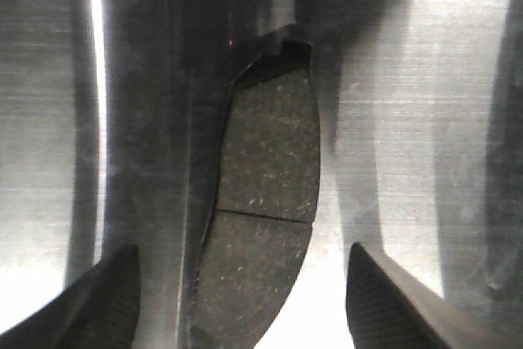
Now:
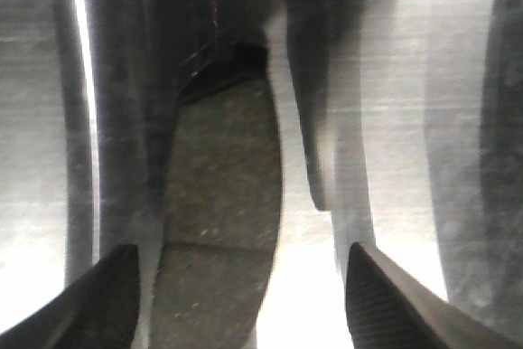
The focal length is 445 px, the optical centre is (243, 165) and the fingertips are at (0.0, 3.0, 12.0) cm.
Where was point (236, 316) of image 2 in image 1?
[275, 282]
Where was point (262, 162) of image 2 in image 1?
[306, 140]
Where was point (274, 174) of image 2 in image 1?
[315, 152]
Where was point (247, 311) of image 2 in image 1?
[285, 278]
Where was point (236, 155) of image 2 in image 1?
[283, 134]
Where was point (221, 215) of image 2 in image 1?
[268, 186]
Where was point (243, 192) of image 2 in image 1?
[288, 166]
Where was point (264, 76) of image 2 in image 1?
[308, 68]
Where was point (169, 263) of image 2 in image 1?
[218, 229]
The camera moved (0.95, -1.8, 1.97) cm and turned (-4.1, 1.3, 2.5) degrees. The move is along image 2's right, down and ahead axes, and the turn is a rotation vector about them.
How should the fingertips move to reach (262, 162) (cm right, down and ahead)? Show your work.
Same point in image 1: (306, 140)
Lens distortion: small
Without the rotation = (306, 140) rotated by (4.1, -1.3, -2.5) degrees = (294, 105)
Parallax in y = 105 - 162 = -57 px
Pixels from centre = 105 - 165 = -60 px
Depth = (focal length * move down - pixels from centre * move ahead) / parallax = (445 * (-1.8) - (-60) * 1.97) / (-57) = (-801 - (-118.2)) / (-57) = -682.8 / (-57) = 12.0 cm
Right of the camera = (x - centre x) * depth / focal length = (262 - 243) * 12.0 / 445 = 0.5 cm
Down from the camera = (y - centre y) * depth / focal length = (162 - 165) * 12.0 / 445 = -0.1 cm
Offset = (right, down, depth) - fingertips = (0.5, -0.1, 12.0) - (0.0, 3.0, 12.0) = (0.5, -3.1, 0.0) cm
Would the fingertips close on that exact spot? no
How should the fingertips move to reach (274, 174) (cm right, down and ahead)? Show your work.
Same point in image 1: (315, 152)
Lens distortion: small
Without the rotation = (315, 152) rotated by (4.1, -1.3, -2.5) degrees = (304, 117)
Parallax in y = 117 - 174 = -57 px
Pixels from centre = 117 - 165 = -48 px
Depth = (focal length * move down - pixels from centre * move ahead) / parallax = (445 * (-1.8) - (-48) * 1.97) / (-57) = (-801 - (-94.56)) / (-57) = -706.44 / (-57) = 12.4 cm
Right of the camera = (x - centre x) * depth / focal length = (274 - 243) * 12.4 / 445 = 0.9 cm
Down from the camera = (y - centre y) * depth / focal length = (174 - 165) * 12.4 / 445 = 0.3 cm
Offset = (right, down, depth) - fingertips = (0.9, 0.3, 12.4) - (0.0, 3.0, 12.0) = (0.9, -2.7, 0.4) cm
Would the fingertips close on that exact spot? no
